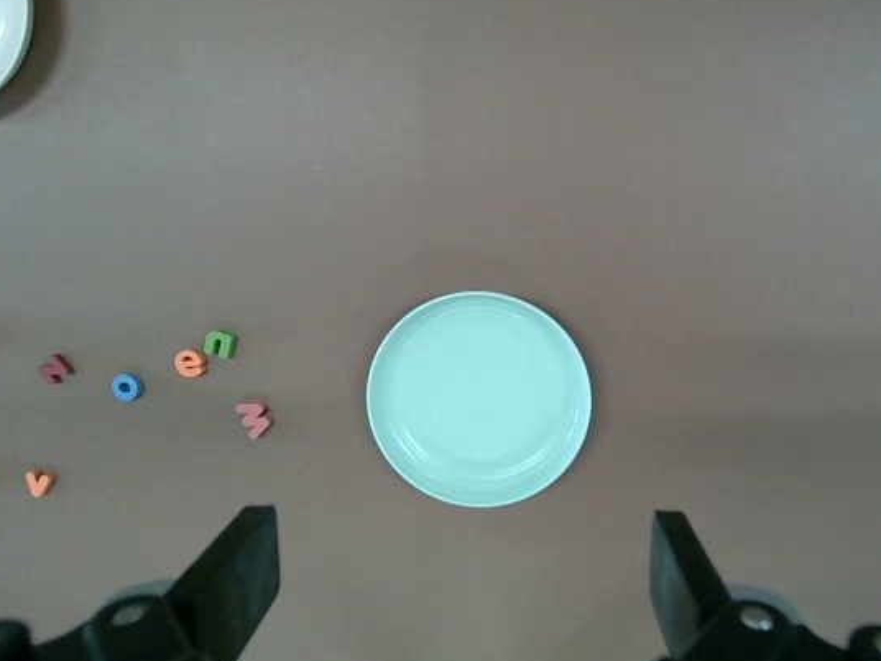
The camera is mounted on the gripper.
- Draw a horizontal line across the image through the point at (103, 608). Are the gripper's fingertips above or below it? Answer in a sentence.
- The gripper's fingertips appear above the point at (103, 608) in the image.
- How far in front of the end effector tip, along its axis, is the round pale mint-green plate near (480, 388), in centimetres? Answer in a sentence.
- Measured along the approach axis, the fingertips are short of the round pale mint-green plate near (480, 388) by 41.0 centimetres.
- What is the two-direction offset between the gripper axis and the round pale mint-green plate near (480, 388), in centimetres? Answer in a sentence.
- The alignment correction needed for the round pale mint-green plate near (480, 388) in the end effector's frame is 1.4 centimetres left and 7.5 centimetres down.
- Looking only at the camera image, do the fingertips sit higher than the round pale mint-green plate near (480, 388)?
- No.
